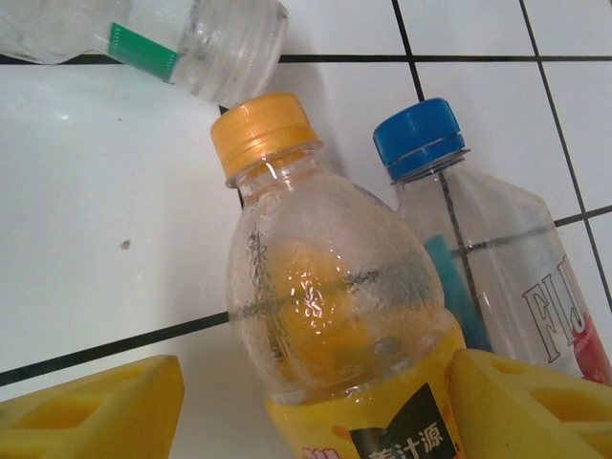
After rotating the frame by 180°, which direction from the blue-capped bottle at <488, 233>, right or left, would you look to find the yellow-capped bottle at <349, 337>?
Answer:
Right.
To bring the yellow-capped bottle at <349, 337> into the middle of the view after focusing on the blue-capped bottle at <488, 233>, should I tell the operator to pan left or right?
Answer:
Left.
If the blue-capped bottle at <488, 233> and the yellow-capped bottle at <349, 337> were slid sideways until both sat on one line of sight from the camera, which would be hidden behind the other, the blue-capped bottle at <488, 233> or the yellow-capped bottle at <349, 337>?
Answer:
The blue-capped bottle.
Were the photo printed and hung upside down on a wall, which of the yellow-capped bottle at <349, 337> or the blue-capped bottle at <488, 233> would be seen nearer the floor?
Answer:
The blue-capped bottle.
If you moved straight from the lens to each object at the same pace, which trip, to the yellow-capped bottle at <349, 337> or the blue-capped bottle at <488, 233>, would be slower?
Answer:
The blue-capped bottle.
